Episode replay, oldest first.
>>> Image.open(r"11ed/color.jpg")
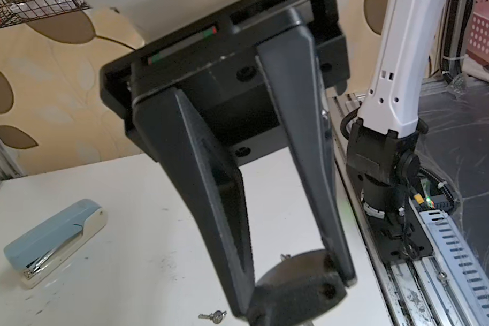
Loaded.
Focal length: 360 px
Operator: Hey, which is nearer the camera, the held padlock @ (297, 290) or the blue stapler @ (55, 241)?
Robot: The held padlock.
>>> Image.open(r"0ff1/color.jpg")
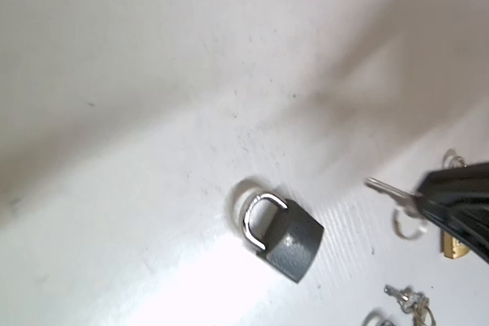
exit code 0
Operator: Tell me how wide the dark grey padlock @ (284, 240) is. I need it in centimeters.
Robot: 3.2 cm.
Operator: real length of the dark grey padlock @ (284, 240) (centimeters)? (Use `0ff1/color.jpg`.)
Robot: 4.6 cm.
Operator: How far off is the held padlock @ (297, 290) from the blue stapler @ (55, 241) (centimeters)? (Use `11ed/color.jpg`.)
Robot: 57.4 cm.
